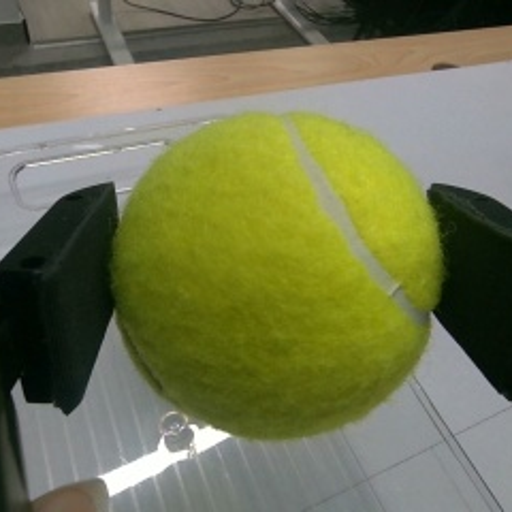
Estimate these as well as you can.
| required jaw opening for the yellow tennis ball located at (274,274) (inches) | 2.6 |
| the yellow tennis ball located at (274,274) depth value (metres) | 0.078 |
